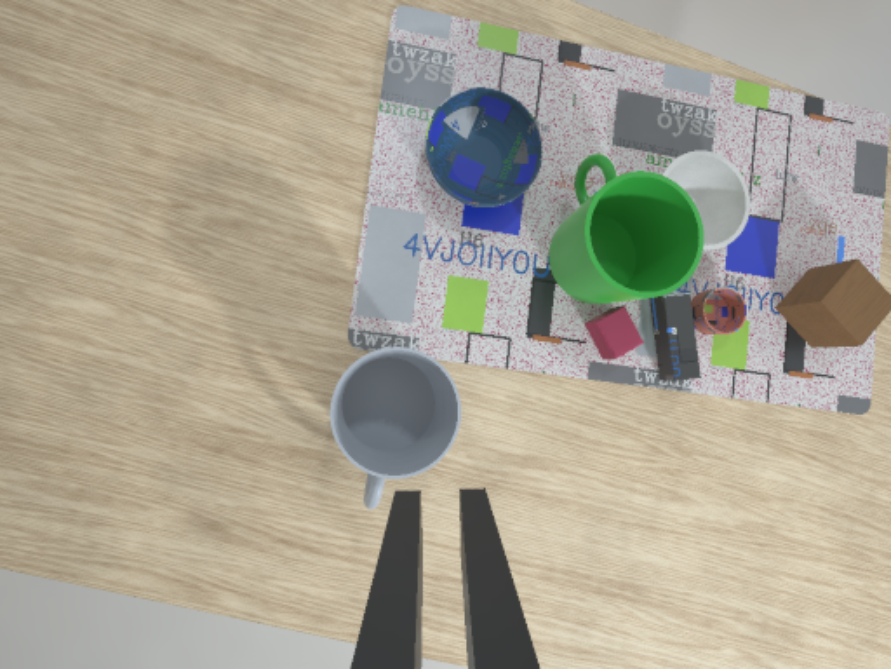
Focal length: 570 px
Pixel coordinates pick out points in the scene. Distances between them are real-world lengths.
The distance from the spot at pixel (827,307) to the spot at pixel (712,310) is 9.3 cm.
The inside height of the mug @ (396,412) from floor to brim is 9.4 cm.
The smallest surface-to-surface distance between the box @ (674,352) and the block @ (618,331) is 2.6 cm.
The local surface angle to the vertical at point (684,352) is 90 degrees.
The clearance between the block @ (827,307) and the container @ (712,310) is 5.1 cm.
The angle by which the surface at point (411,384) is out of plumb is 90 degrees.
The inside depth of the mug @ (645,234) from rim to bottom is 9.2 cm.
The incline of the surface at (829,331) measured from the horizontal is 90 degrees.
